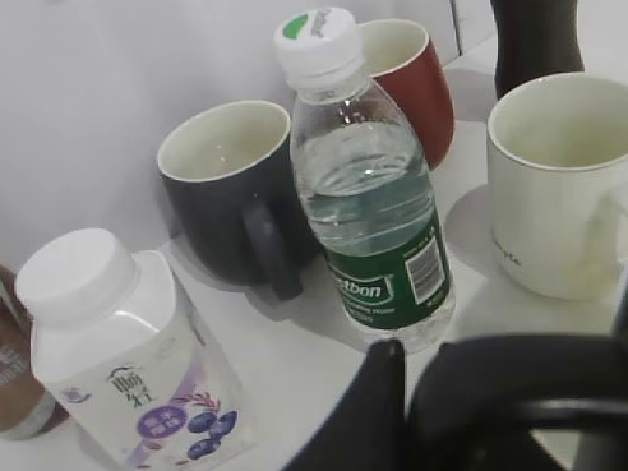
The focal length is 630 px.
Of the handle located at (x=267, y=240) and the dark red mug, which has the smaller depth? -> The handle
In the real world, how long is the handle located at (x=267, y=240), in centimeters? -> 5.5 centimeters
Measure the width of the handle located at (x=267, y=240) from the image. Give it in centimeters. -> 1.5 centimeters
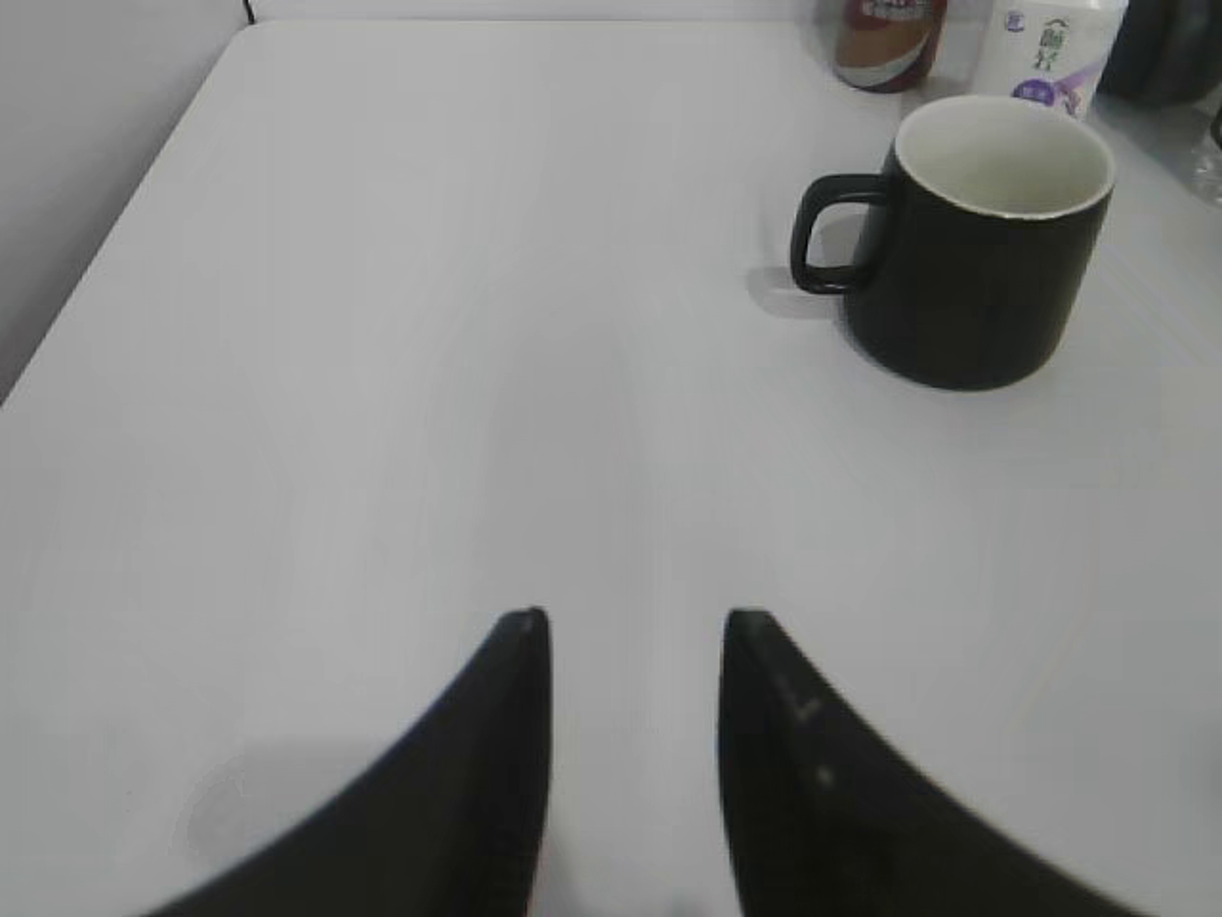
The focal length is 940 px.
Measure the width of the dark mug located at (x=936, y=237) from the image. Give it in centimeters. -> 10.5 centimeters
